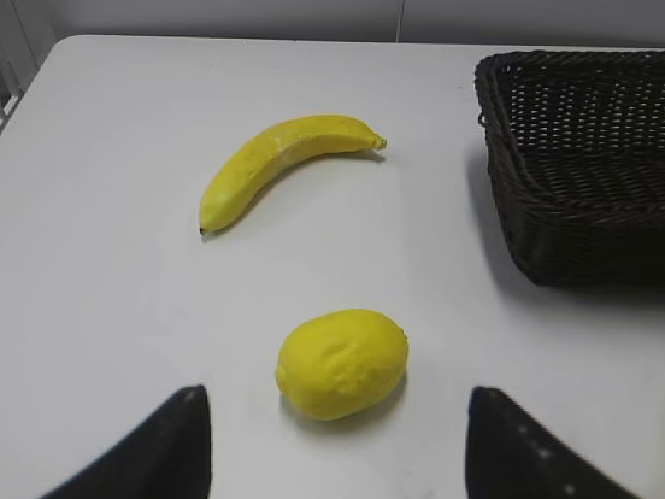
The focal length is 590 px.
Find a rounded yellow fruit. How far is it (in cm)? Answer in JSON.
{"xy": [340, 362], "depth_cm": 33.5}
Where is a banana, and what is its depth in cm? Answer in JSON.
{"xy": [282, 163], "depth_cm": 49.7}
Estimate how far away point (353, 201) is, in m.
0.501
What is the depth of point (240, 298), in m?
0.432
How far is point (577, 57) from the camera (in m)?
0.469
